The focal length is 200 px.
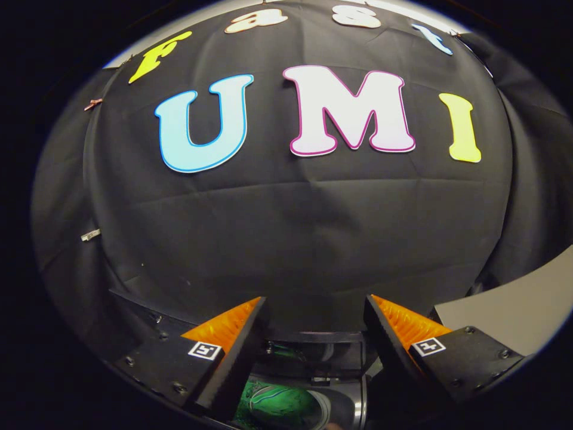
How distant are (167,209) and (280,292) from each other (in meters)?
0.481

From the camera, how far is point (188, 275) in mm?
617

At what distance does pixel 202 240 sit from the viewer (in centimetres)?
57.0

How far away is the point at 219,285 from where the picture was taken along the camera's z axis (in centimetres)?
61.8

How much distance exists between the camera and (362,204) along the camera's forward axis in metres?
0.499

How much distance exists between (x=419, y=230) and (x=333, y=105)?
49.3cm

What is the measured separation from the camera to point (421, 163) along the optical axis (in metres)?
0.448

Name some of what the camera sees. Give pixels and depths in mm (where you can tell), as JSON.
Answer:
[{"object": "black cloth wall", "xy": [300, 239], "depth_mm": 543}, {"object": "green cloth", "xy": [279, 403]}, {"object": "washing machine", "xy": [342, 346]}]

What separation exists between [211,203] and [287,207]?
0.717ft

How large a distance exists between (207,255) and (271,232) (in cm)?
24.0

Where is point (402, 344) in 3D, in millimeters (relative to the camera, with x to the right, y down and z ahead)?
(57, 78, 67)

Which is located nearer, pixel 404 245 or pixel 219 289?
pixel 404 245

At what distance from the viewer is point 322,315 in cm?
62.5

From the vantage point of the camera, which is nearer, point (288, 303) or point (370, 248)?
point (370, 248)

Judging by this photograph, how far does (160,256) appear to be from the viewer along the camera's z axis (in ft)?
1.985

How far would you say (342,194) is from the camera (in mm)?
496

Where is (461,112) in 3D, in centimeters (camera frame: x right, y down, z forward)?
(56.8, -42.5, 36.3)
